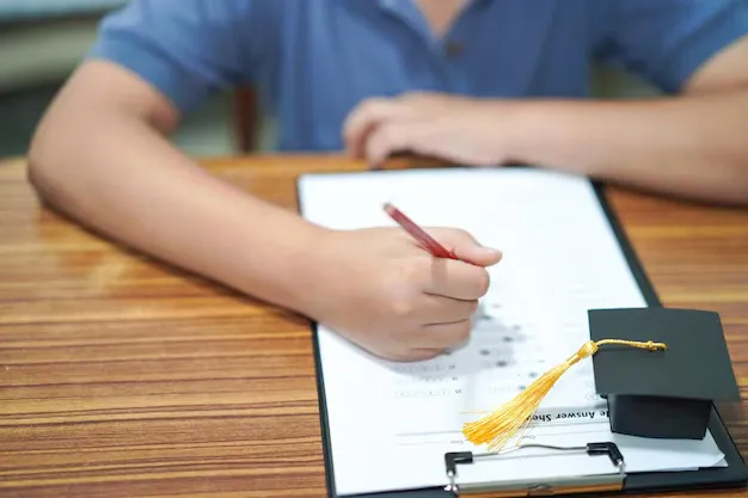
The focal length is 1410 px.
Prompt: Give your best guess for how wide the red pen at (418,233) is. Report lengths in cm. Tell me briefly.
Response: 0.7 centimeters wide.

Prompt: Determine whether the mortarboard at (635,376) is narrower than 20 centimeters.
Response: Yes.

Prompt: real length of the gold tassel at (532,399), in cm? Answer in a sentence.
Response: I'd guess 11.7 centimeters.

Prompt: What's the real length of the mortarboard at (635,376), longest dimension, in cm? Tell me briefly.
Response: Roughly 15.4 centimeters at its longest.

